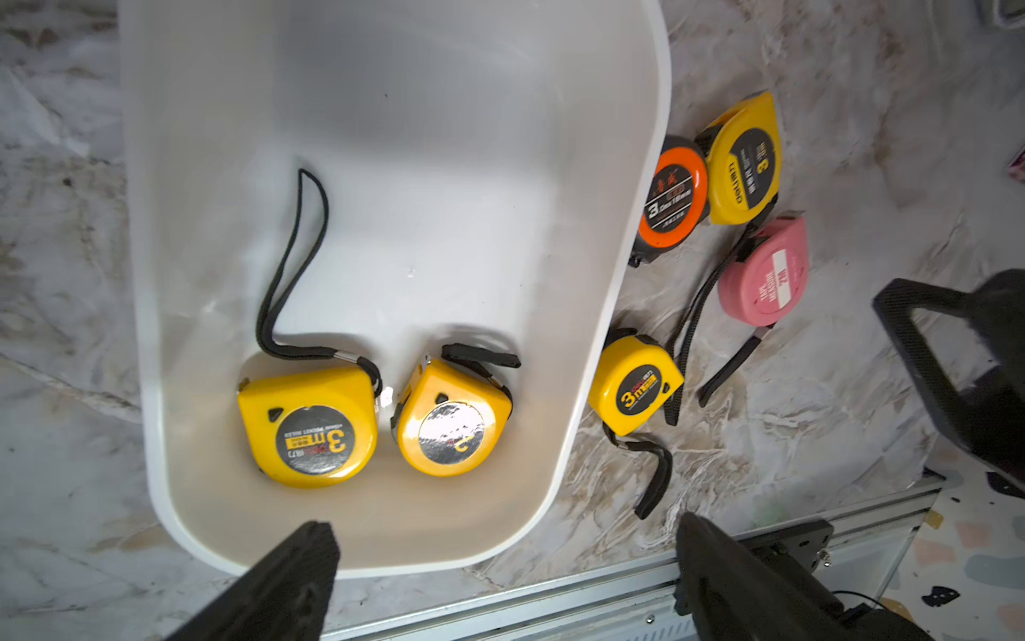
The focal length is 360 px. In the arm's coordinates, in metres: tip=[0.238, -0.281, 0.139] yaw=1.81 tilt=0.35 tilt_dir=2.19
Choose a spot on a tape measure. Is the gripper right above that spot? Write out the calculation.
Tape measure: at (454, 410)
Where the gripper would land: (443, 370)
Offset right in the image ≈ 0.004 m
Offset up in the image ≈ -0.022 m
Image right, in the arm's axes = (cos(yaw), sin(yaw)) = (cos(1.81), sin(1.81)) = (-0.237, 0.972)
Image up, in the arm's axes = (-sin(yaw), cos(yaw)) = (-0.972, -0.237)
Move = offset right · image right + offset up · image up = 0.004 · (-0.237, 0.972) + (-0.022) · (-0.972, -0.237) = (0.020, 0.009) m
New position = tip + move = (0.238, -0.281) + (0.020, 0.009) = (0.258, -0.272) m
Length of the move = √(0.020² + 0.009²) = 0.022 m
Lined up (within 0.02 m)? 0.022 ≥ 0.02, so no
